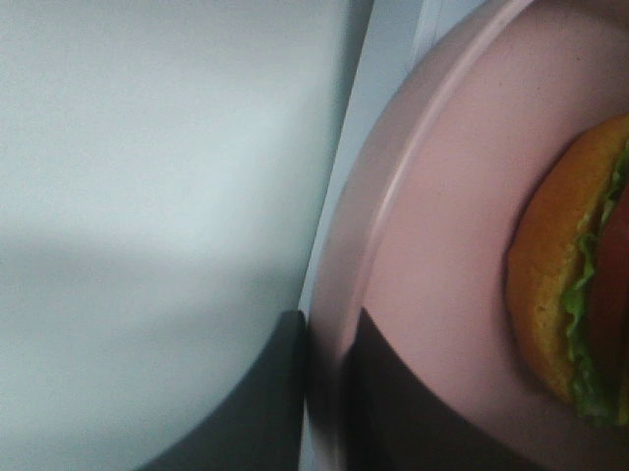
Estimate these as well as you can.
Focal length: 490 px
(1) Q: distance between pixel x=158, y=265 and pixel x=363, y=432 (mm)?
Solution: 114
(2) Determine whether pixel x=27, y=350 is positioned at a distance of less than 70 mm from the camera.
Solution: No
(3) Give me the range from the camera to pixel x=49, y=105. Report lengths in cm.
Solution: 15
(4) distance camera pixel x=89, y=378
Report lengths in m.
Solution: 0.17
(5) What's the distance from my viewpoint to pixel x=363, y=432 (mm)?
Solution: 82
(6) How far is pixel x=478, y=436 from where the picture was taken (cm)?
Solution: 7
